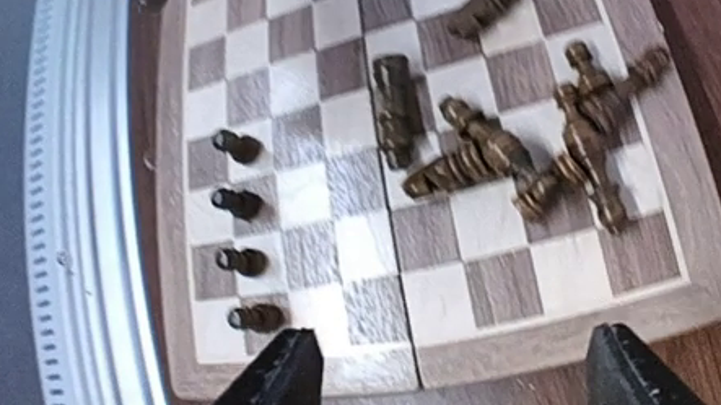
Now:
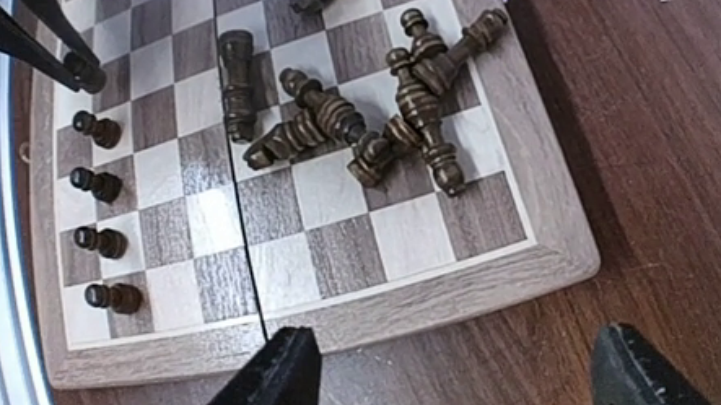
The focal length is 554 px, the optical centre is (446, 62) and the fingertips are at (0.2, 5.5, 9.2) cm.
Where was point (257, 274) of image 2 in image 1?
[410, 301]
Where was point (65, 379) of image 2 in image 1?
[192, 391]
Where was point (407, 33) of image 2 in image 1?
[572, 66]
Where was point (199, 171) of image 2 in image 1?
[348, 194]
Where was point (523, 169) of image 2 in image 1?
[681, 209]
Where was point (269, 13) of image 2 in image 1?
[423, 35]
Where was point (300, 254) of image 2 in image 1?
[456, 284]
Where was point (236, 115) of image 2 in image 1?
[394, 143]
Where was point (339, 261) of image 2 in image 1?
[496, 292]
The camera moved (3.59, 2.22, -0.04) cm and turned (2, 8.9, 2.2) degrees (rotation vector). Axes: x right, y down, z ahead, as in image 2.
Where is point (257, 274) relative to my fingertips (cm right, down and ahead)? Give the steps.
In image 1: (410, 301)
Lens distortion: too large to triangulate
Estimated depth ≈ 21.9 cm
Right of the camera ≈ -8.2 cm
Down from the camera ≈ 9.2 cm
From the fingertips = (right, down, depth) - fingertips = (-8.2, 9.2, 21.9) - (0.2, 5.5, 9.2) = (-8.4, 3.7, 12.7) cm
Would closing now pinch that exact spot? no
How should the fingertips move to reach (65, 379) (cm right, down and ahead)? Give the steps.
In image 1: (192, 391)
Lens distortion: too large to triangulate
Estimated depth ≈ 20.4 cm
Right of the camera ≈ -19.5 cm
Down from the camera ≈ 16.3 cm
From the fingertips = (right, down, depth) - fingertips = (-19.5, 16.3, 20.4) - (0.2, 5.5, 9.2) = (-19.7, 10.8, 11.2) cm
Would closing now pinch that exact spot? no
